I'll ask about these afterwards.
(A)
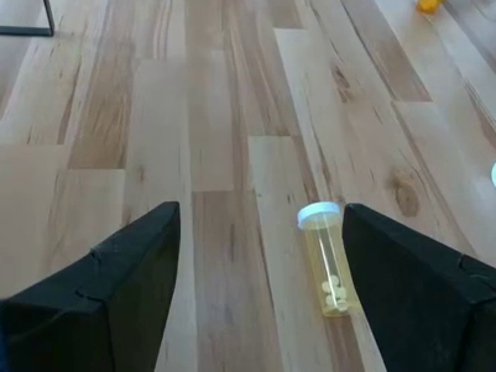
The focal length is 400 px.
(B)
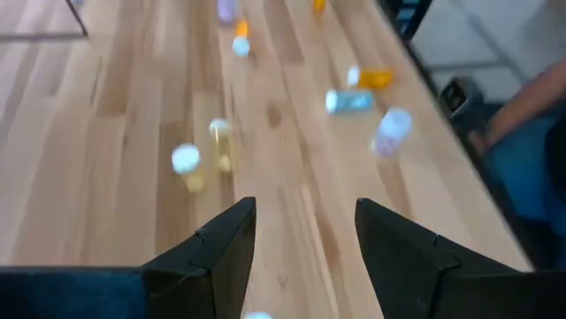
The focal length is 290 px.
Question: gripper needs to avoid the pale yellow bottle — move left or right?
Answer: Right.

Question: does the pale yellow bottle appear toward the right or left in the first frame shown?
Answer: Right.

